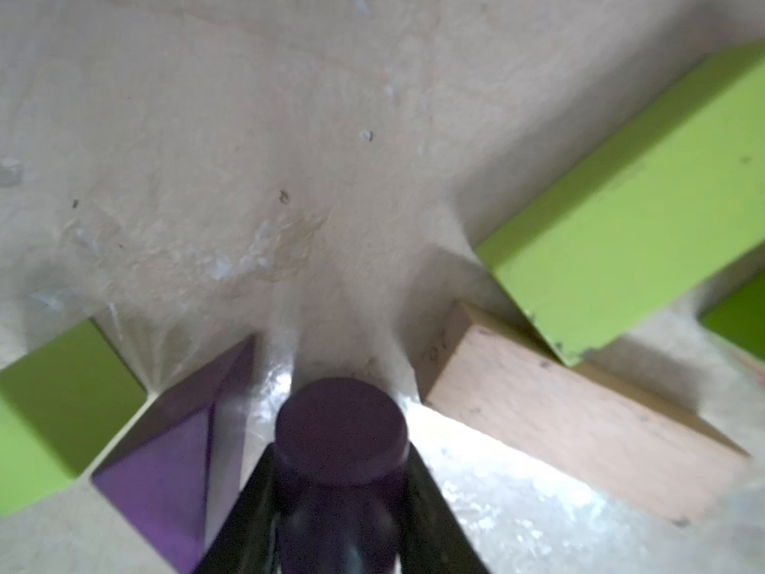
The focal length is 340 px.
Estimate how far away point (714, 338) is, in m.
0.082
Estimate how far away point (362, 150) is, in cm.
8.1
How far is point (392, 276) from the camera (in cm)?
8.9
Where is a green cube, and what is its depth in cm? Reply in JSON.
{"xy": [19, 436], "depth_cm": 7.8}
